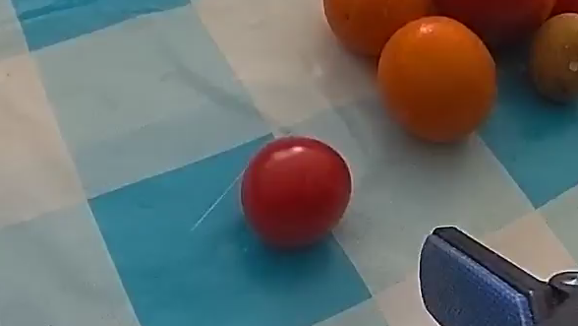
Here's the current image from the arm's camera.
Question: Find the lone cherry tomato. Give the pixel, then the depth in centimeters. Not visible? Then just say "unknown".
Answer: (296, 193), 16.8 cm

